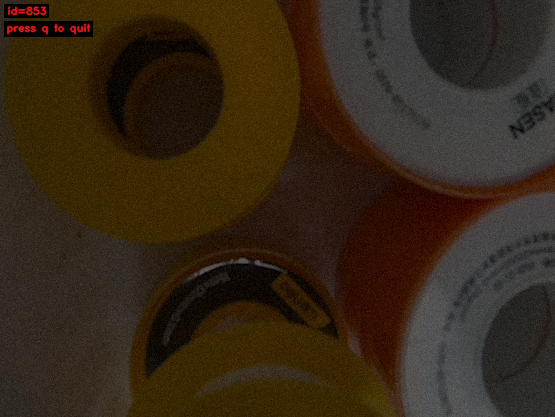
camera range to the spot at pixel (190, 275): 13.9 cm
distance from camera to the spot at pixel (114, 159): 11.3 cm
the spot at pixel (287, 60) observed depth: 11.5 cm
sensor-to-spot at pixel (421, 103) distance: 11.2 cm
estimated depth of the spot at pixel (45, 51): 10.8 cm
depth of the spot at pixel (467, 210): 11.7 cm
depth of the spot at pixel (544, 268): 11.8 cm
